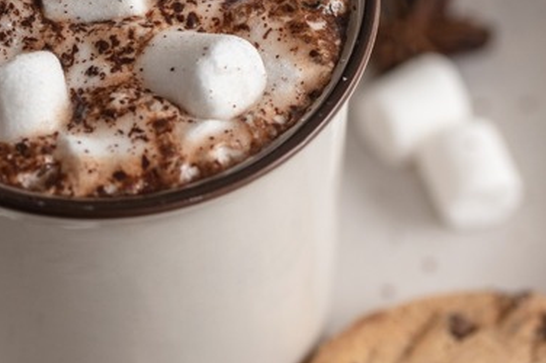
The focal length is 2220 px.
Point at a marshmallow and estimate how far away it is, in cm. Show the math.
Pixel: (204, 73)
Edge pixels: (138, 58), (266, 84)
Span in the image = √((266 − 138)² + (84 − 58)²) = 131 px
True span ≈ 1.8 cm
Depth = focal length × true span / span in the image = 2220 × 1.8 / 131 = 30.5 cm
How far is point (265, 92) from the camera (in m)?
0.317
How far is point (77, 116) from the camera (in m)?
0.314
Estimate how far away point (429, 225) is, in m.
0.407
